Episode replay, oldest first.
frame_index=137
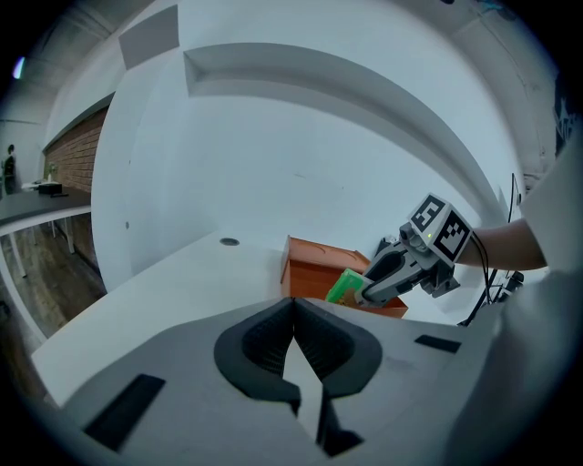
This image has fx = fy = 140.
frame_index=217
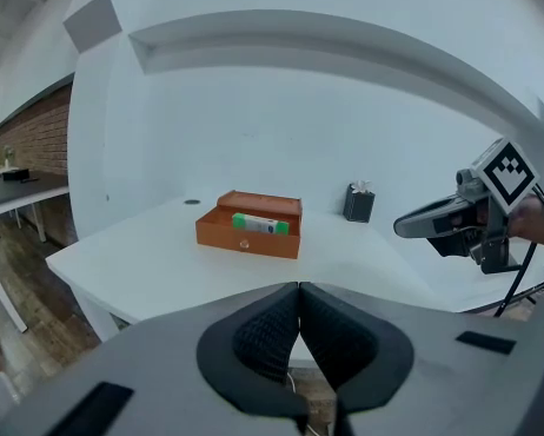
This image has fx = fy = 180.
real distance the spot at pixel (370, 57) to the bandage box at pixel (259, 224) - 0.809 meters.
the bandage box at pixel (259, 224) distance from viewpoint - 0.404 meters.
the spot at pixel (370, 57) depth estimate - 0.494 meters.
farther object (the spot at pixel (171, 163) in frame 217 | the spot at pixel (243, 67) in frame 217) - The spot at pixel (171, 163) in frame 217.
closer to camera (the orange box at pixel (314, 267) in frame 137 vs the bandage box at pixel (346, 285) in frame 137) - The bandage box.
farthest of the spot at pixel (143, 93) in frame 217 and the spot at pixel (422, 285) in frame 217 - The spot at pixel (143, 93) in frame 217.
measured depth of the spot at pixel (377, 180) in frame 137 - 0.527 meters.
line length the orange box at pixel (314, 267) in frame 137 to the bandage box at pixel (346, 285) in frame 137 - 0.110 meters.
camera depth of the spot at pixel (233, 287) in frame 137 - 0.258 meters.
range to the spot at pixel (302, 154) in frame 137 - 0.497 meters.
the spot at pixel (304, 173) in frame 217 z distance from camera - 0.716 meters.
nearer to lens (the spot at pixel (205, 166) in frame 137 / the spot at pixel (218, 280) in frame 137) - The spot at pixel (218, 280) in frame 137.
